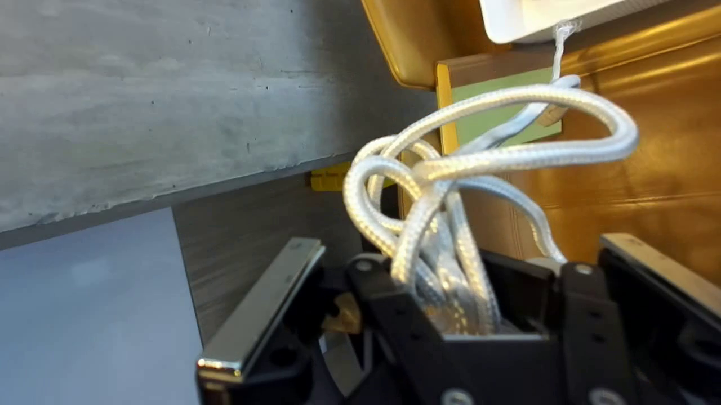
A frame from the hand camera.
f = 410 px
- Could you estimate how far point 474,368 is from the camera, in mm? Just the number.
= 86
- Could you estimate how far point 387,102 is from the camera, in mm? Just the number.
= 909
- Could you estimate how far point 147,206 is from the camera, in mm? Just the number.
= 515
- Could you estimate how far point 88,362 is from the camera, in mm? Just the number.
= 1091
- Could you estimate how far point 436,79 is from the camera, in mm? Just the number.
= 613
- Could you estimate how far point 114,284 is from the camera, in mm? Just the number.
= 1147
